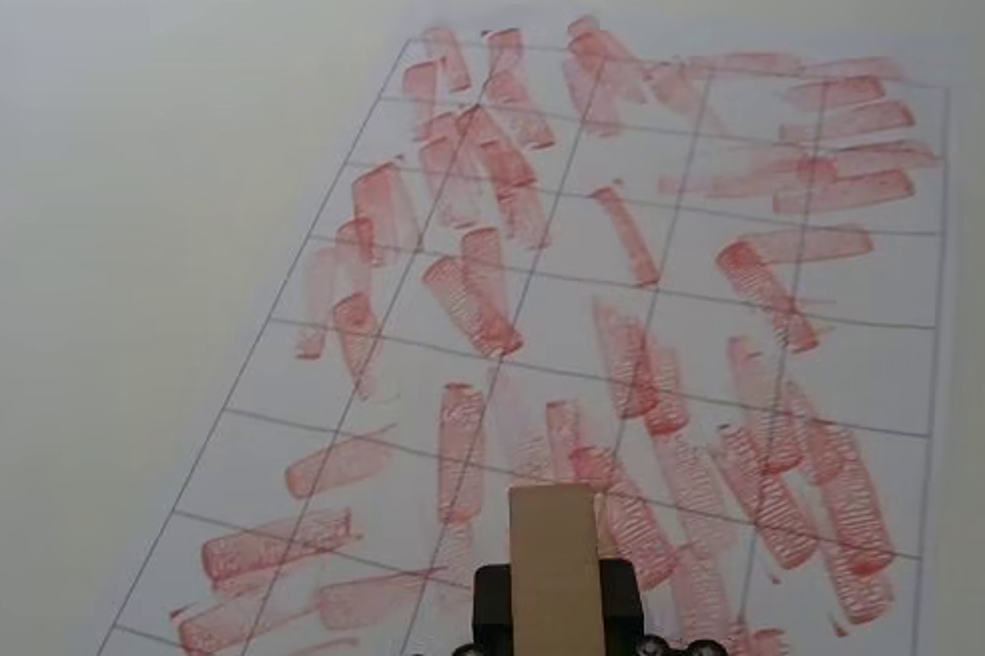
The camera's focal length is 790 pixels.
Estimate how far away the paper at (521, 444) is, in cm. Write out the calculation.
True size ~ 20.0 cm
Edges: (203, 421), (929, 475)
Size in pixels = sqrt((929 - 203)**2 + (475 - 421)**2) = 728 px
Depth = focal length * true size / size in pixels = 790 * 20.0 / 728 = 21.7 cm
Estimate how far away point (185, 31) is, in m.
0.320
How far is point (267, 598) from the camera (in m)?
0.204
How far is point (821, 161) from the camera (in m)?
0.249
